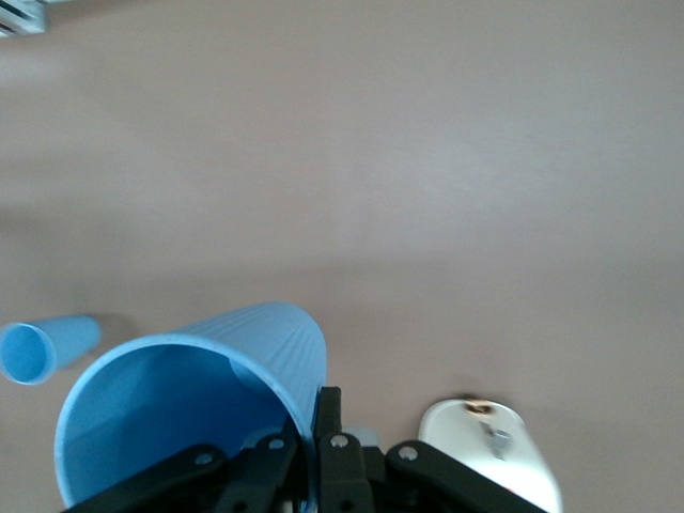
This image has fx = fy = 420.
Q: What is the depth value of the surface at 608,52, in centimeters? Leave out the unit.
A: 51.6
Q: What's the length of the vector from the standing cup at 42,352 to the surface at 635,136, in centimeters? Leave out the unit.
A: 85.8
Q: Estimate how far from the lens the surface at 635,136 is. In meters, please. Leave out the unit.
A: 0.523
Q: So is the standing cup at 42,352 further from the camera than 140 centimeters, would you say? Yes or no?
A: No
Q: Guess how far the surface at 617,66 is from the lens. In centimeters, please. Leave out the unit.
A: 51.7
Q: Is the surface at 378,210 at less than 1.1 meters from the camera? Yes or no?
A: Yes
